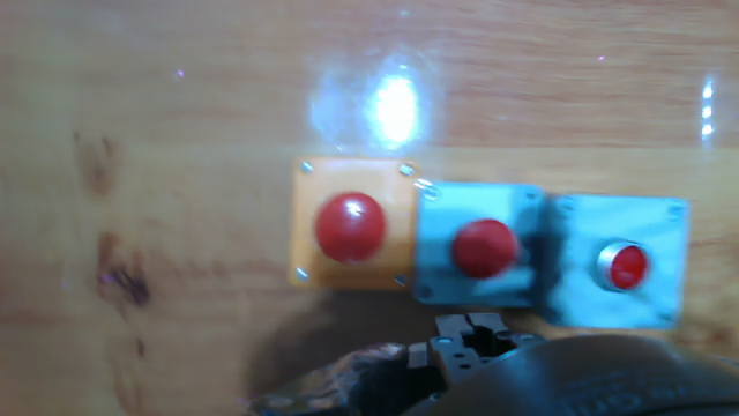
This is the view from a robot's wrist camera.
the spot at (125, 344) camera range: 14.6 inches
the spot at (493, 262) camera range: 11.2 inches
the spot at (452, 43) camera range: 14.2 inches
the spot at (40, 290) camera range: 14.4 inches
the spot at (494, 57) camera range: 14.3 inches
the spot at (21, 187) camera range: 14.2 inches
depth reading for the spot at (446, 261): 11.9 inches
